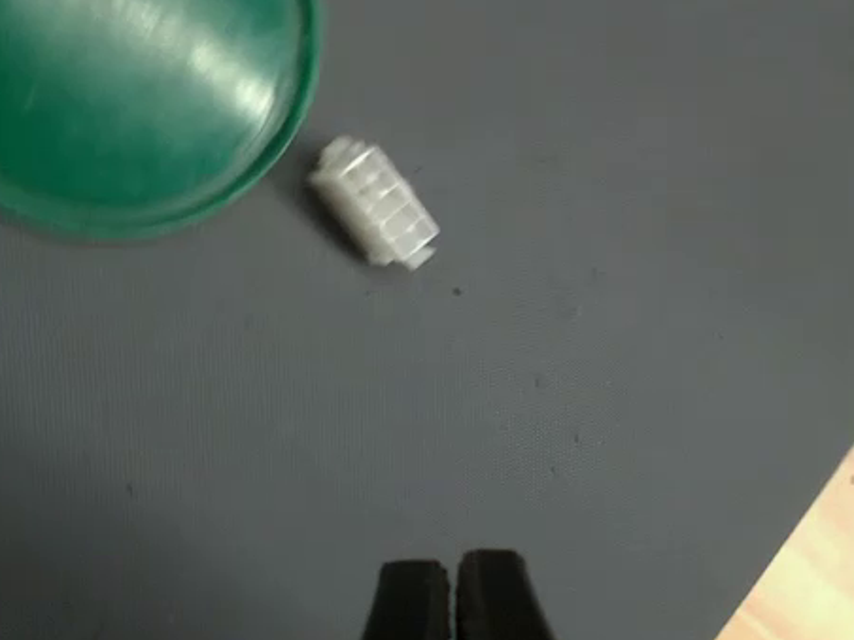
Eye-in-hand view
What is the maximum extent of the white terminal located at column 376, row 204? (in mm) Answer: Estimated 32 mm.
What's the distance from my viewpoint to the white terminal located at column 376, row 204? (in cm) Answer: 23.2 cm or so.
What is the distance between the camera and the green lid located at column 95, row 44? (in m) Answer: It's 0.229 m away.
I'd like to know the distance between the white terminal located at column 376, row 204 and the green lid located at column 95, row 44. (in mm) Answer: approx 64 mm
